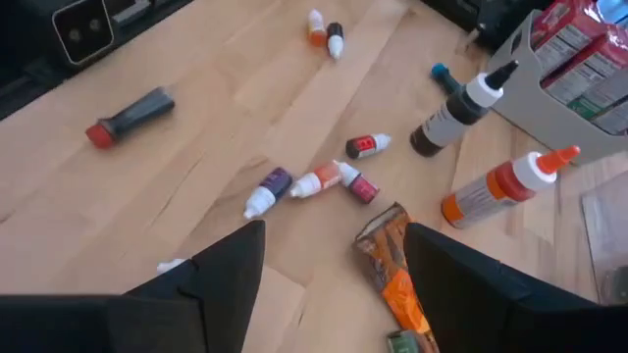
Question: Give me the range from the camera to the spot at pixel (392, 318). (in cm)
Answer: 24.5 cm

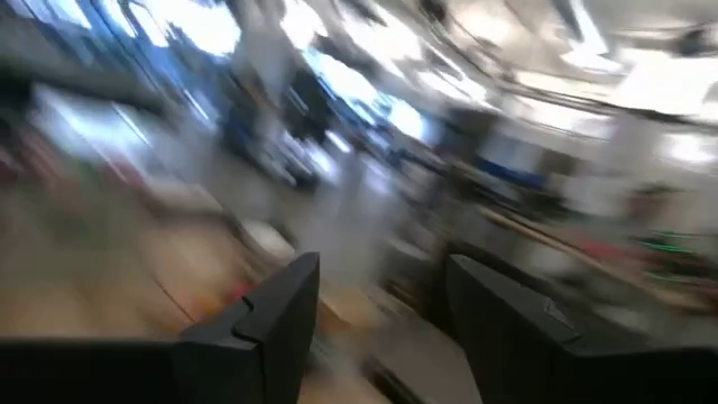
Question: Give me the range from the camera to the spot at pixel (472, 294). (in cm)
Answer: 8.6 cm

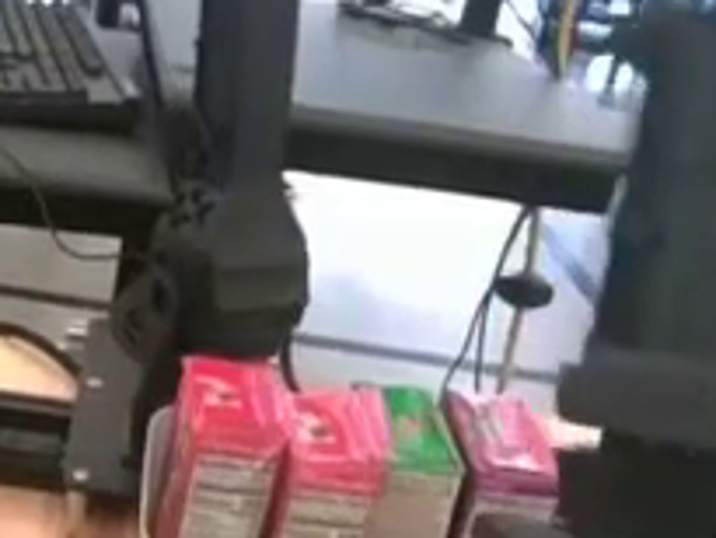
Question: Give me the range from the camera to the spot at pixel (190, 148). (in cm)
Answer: 58.5 cm

